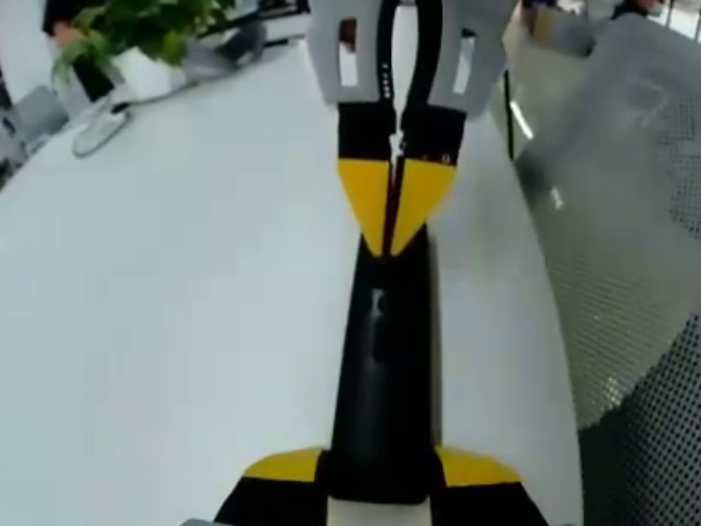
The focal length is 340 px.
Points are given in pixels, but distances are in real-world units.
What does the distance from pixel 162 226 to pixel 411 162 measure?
8.18 inches

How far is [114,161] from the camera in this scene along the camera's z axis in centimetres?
36.9

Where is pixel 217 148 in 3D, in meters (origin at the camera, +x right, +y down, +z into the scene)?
(-0.139, -0.118, 0.319)

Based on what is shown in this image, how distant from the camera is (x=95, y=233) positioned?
258 millimetres

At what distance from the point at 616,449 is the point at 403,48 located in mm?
618

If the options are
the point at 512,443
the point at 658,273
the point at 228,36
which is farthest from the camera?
the point at 228,36

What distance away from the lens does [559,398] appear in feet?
0.403

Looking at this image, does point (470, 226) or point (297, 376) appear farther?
point (470, 226)

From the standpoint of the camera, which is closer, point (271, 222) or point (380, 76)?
point (380, 76)

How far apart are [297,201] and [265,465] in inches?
7.14

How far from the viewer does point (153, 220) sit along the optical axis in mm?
251

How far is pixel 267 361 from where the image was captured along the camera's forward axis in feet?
0.513

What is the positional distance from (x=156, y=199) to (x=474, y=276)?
27.2 cm

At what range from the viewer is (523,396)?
0.127 meters

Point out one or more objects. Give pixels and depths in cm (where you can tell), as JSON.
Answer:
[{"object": "potted plant", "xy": [148, 18]}, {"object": "long black remote control", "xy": [382, 347], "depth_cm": 14.0}, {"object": "white table", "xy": [140, 347], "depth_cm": 17.0}]

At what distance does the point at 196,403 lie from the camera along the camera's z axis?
0.474ft

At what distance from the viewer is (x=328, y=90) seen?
0.117 meters

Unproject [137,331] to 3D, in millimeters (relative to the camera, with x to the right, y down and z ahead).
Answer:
(-132, 40, 177)
